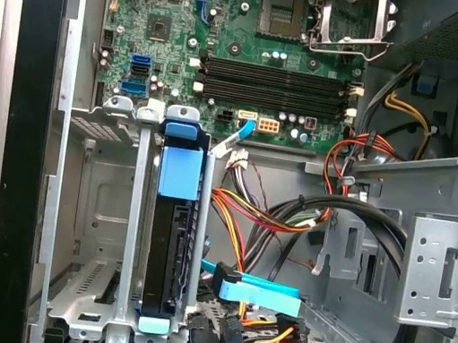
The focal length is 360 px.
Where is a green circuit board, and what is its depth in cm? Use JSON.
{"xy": [154, 21], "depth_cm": 32.3}
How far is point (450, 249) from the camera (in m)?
0.198
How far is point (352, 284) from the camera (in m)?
0.308
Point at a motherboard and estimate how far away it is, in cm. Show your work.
Position in the image: (220, 49)
Edge pixels: (101, 46), (362, 72)
Size in the image = √((362 - 101)² + (72 - 46)²) = 262 px
Real size ≈ 24.5 cm
Distance from the camera = focal length × real size / size in the image = 360 × 24.5 / 262 = 33.7 cm
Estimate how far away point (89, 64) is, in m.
0.300
